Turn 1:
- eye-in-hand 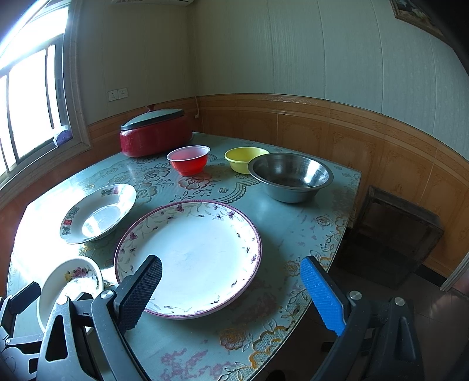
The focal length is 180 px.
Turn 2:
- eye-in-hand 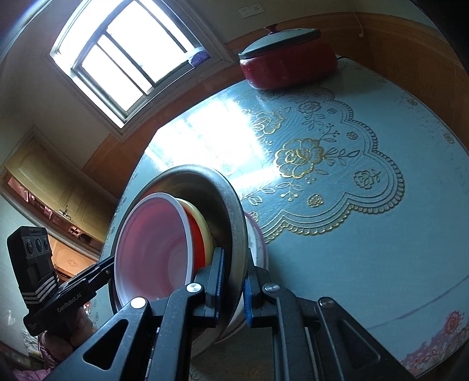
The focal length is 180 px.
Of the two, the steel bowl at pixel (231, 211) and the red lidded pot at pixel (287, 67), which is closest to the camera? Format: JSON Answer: {"answer": "steel bowl"}
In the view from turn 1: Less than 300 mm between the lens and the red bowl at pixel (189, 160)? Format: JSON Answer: {"answer": false}
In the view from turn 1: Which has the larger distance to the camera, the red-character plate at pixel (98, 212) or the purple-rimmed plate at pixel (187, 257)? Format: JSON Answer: {"answer": "red-character plate"}
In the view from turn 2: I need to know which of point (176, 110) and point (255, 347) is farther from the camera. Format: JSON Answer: {"answer": "point (176, 110)"}
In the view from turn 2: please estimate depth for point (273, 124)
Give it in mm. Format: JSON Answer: {"answer_mm": 355}
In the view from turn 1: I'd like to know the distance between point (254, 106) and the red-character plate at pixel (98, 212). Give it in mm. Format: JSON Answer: {"answer_mm": 1356}
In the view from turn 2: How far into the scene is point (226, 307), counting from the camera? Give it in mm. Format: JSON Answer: {"answer_mm": 88}
